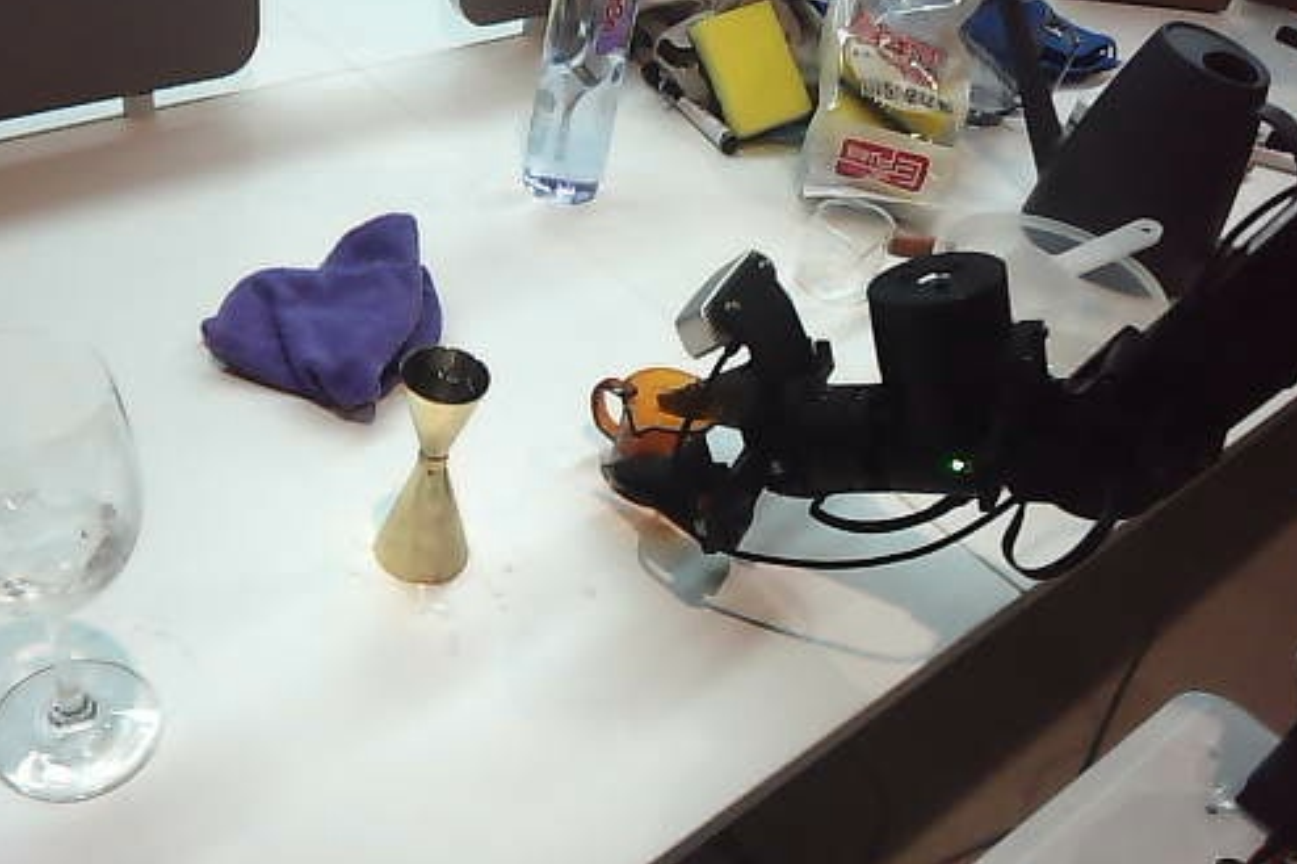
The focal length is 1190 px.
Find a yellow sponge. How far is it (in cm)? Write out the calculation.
Position in the image: (762, 95)
Edge pixels: (727, 11), (775, 128)
Span in pixels = sqrt((775 - 727)**2 + (128 - 11)**2) = 126 px
Actual span ~ 10.6 cm
Depth = focal length * actual span / span in pixels = 1190 * 10.6 / 126 = 100.1 cm
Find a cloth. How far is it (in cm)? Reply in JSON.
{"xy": [324, 332], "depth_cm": 72.6}
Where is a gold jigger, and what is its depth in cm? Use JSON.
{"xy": [418, 547], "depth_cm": 62.9}
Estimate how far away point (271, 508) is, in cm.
66.4
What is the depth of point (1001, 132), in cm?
112.3
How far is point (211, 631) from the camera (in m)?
0.598
